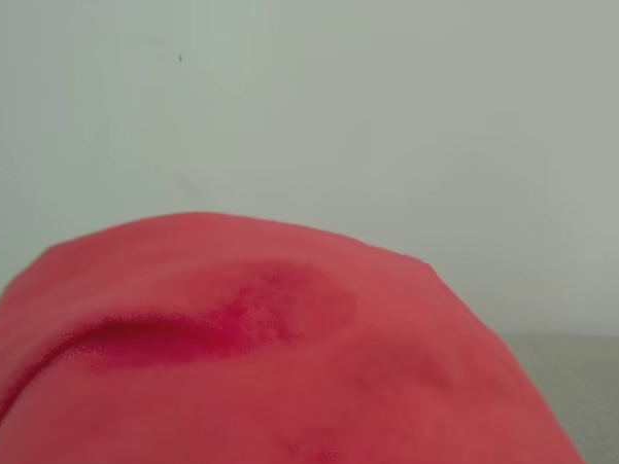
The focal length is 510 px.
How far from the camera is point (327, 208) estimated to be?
74.9cm

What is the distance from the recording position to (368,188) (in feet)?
2.457

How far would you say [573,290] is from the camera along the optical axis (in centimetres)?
87.0

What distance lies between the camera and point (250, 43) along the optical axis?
66.6 centimetres

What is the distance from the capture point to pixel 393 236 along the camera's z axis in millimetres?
777

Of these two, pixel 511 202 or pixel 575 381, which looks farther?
pixel 511 202

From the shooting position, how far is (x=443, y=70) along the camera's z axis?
712 mm

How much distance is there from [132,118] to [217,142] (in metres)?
0.106

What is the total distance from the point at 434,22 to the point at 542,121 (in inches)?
9.10

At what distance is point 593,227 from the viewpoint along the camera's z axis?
0.835 meters

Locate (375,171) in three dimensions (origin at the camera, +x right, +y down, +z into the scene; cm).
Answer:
(9.6, -8.9, 74.3)

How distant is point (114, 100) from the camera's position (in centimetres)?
66.3

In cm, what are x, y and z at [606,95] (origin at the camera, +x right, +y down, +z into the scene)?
(46.6, -21.9, 75.8)

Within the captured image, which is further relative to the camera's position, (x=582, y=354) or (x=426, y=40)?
(x=426, y=40)

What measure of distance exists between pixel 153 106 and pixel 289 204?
0.214 metres

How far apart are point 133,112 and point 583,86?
65.0cm

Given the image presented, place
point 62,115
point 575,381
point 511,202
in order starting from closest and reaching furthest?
1. point 575,381
2. point 62,115
3. point 511,202

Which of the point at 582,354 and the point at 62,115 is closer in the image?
the point at 582,354

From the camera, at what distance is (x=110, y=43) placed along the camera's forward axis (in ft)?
2.109

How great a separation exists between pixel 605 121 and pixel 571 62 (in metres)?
0.120

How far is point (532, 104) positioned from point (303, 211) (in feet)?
1.267

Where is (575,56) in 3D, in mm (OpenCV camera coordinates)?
(397, -266, 730)

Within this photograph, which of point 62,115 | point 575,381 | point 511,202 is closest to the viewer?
point 575,381
